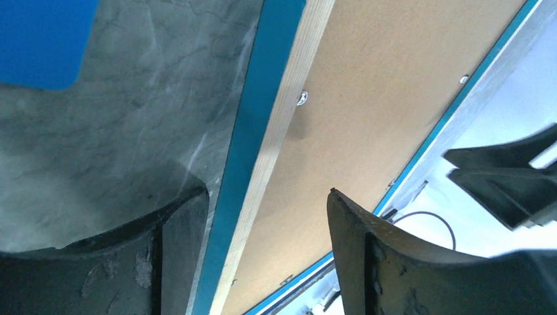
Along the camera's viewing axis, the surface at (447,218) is 31.7 inches out.
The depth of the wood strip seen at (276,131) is 5.3 inches.
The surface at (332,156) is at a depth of 8.9 inches.
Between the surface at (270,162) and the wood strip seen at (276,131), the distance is 0.9 inches.
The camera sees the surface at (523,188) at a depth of 11.1 inches.
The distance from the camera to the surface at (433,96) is 12.4 inches.
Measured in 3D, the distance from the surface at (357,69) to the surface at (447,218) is 31.7 inches.
